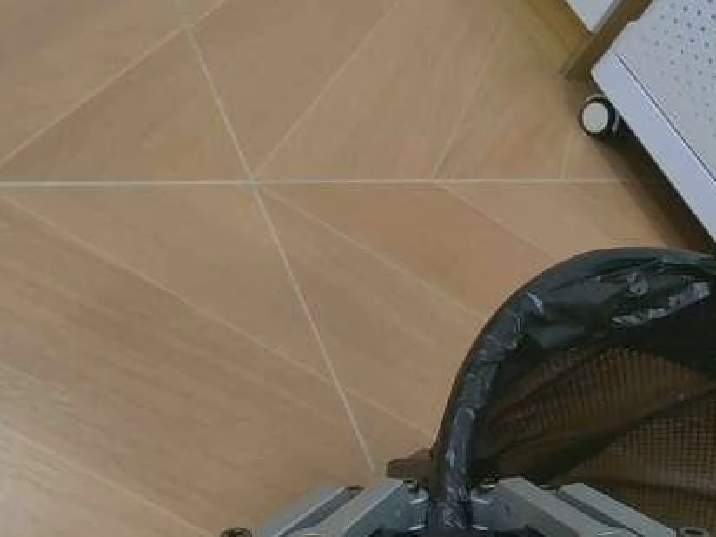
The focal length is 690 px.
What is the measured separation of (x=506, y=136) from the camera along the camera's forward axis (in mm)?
839

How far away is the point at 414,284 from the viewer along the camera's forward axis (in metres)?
0.620

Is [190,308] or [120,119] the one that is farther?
[120,119]

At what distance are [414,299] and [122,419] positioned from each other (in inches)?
10.61

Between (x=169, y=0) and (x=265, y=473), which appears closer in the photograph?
(x=265, y=473)

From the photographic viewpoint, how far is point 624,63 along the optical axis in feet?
2.886

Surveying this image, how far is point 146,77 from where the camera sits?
64.7cm

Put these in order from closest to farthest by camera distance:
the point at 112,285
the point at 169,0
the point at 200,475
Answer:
the point at 200,475
the point at 112,285
the point at 169,0

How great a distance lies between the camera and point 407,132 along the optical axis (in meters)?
0.759

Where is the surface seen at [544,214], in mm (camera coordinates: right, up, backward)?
(214, 61, -773)

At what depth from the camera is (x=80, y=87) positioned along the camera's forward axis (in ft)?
1.992

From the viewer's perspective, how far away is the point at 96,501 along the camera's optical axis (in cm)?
41.1

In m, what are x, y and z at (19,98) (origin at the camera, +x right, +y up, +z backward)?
(-0.269, 0.135, -0.574)

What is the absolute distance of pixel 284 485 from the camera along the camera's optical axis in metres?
0.458

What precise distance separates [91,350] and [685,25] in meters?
0.750

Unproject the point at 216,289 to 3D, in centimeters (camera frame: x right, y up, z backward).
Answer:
(-10.8, -1.7, -53.5)

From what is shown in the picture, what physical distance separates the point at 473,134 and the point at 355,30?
19.1 cm

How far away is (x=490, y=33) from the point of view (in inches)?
38.80

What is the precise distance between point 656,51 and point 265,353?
64.2 centimetres

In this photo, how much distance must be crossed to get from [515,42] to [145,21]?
539 millimetres

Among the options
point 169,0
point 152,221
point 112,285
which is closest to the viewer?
point 112,285

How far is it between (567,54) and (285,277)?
2.236 ft

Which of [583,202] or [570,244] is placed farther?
[583,202]
